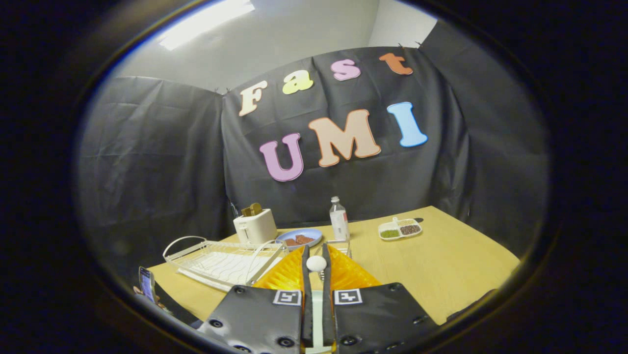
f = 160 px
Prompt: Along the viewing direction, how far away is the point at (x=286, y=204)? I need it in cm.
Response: 100.7 cm

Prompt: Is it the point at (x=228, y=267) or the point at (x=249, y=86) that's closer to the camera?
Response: the point at (x=228, y=267)

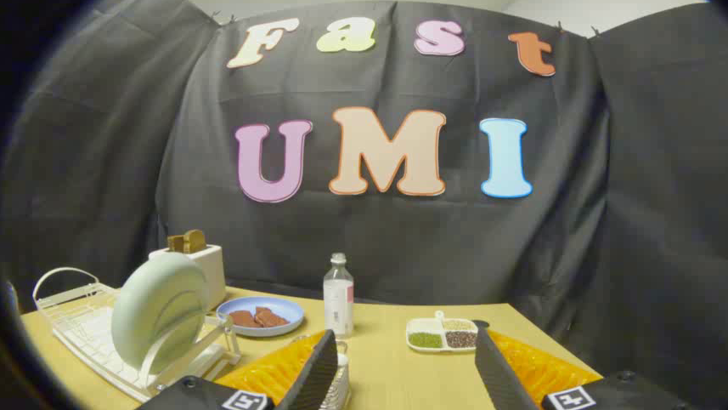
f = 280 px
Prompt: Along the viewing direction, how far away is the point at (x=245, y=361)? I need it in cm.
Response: 37.9 cm

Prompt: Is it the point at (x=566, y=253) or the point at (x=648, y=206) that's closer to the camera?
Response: the point at (x=648, y=206)

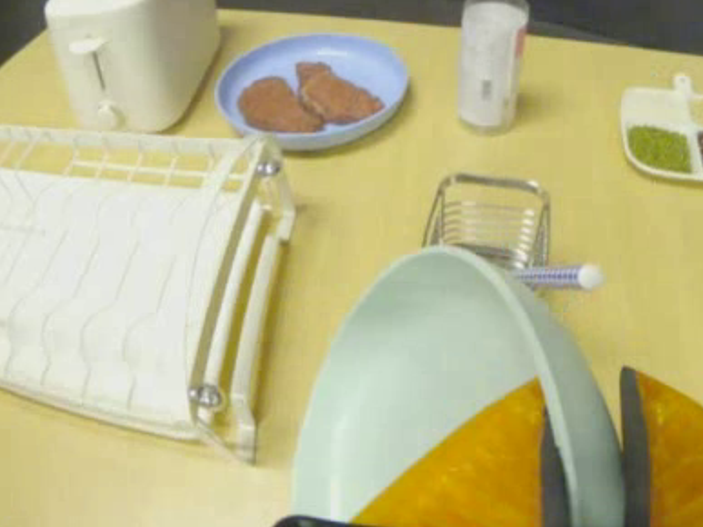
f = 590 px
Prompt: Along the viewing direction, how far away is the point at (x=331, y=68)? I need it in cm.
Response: 64.8 cm

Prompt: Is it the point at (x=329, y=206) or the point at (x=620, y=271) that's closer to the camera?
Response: the point at (x=620, y=271)

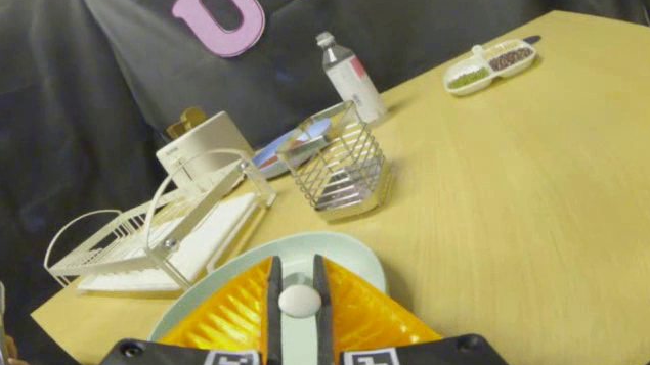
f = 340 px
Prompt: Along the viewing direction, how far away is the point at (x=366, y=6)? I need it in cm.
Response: 71.3 cm

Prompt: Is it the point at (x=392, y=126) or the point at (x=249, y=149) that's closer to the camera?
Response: the point at (x=392, y=126)

